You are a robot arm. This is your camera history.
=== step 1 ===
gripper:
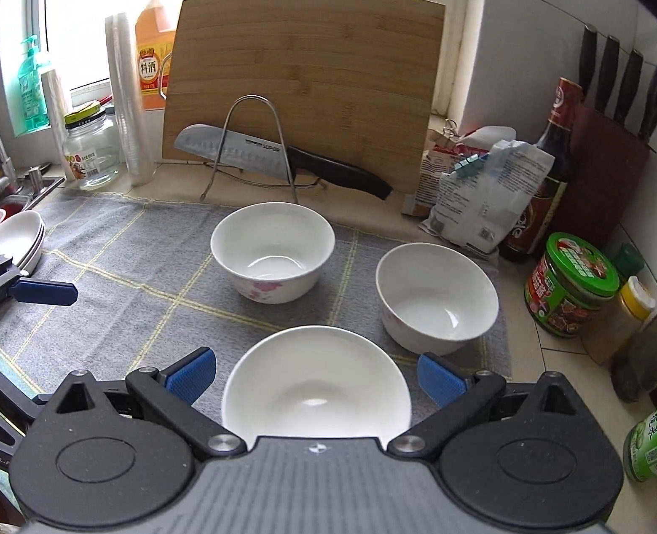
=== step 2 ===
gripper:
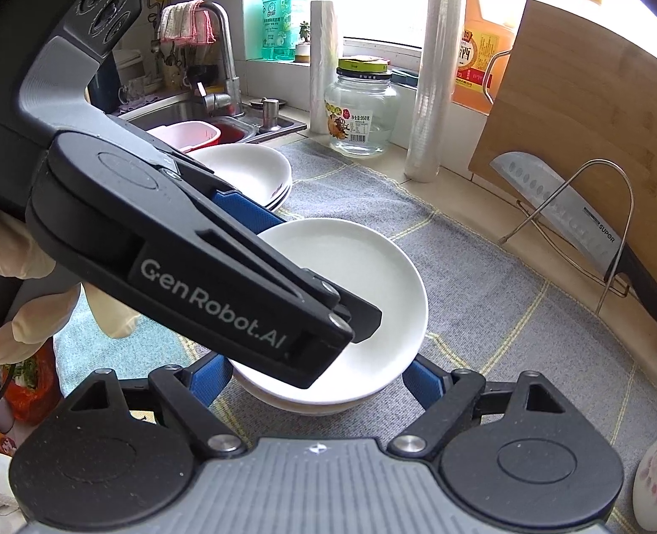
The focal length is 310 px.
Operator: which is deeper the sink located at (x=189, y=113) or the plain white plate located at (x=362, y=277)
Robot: sink
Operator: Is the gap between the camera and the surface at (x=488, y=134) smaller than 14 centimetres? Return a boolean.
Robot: False
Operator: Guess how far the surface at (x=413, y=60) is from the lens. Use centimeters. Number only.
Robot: 49.9
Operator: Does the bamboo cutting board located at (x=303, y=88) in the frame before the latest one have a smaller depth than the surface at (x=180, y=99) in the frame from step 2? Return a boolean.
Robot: True
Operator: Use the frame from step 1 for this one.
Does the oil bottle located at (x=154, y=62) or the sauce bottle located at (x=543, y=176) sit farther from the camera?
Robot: oil bottle
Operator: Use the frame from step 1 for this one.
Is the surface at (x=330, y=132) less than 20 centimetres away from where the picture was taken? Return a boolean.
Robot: False
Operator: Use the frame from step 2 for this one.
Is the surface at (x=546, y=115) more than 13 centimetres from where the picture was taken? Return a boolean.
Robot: True
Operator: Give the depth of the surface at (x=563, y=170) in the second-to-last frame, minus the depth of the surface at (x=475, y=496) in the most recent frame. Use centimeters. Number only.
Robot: 23.2
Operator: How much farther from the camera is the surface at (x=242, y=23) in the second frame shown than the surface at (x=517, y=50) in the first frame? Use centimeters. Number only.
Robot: 33.4
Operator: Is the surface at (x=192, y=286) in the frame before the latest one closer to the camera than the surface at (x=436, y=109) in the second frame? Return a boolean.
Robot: True
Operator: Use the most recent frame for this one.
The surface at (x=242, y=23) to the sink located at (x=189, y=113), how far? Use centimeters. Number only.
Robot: 34.4
